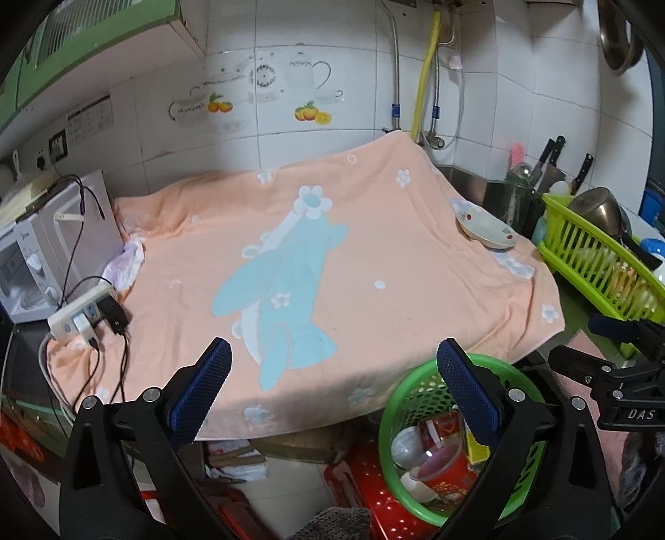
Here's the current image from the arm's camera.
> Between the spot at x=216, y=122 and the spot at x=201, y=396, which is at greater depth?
It's the spot at x=216, y=122.
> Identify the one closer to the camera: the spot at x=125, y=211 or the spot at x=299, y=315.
The spot at x=299, y=315 is the nearer one.
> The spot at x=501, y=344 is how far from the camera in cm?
Close to 35.5cm.
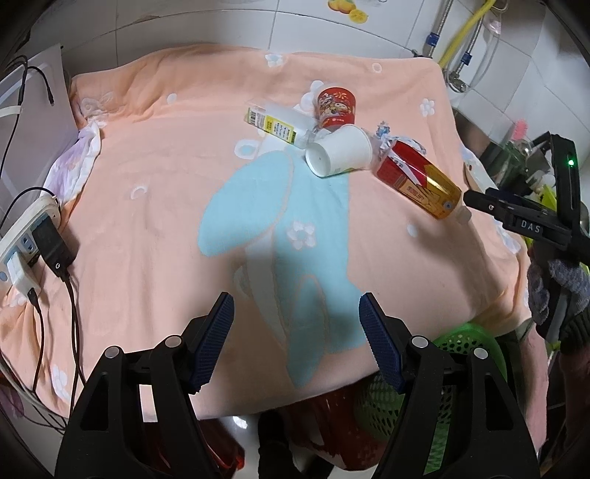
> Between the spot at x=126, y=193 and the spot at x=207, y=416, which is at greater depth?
It's the spot at x=126, y=193.
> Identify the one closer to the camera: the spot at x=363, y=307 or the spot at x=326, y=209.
The spot at x=363, y=307 is the nearer one.
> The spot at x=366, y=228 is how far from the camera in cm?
Close to 28.7cm.
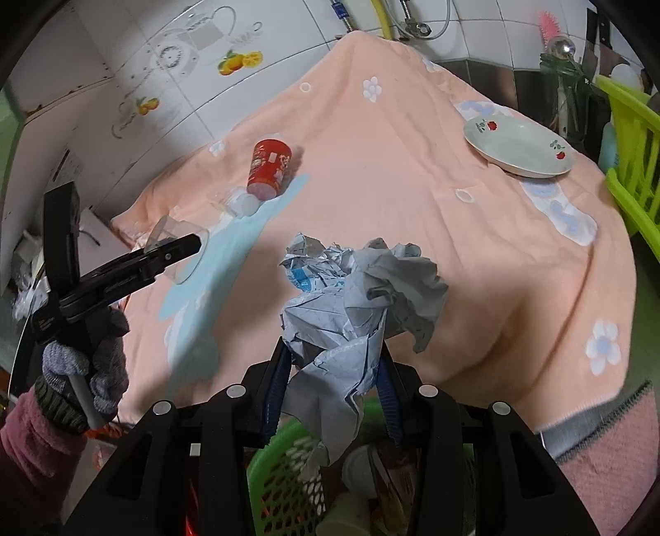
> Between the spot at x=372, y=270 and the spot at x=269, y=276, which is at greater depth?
It's the spot at x=269, y=276.
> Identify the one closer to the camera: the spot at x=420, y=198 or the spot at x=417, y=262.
The spot at x=417, y=262 is the nearer one.
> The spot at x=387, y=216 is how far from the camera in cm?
Close to 29.8cm.
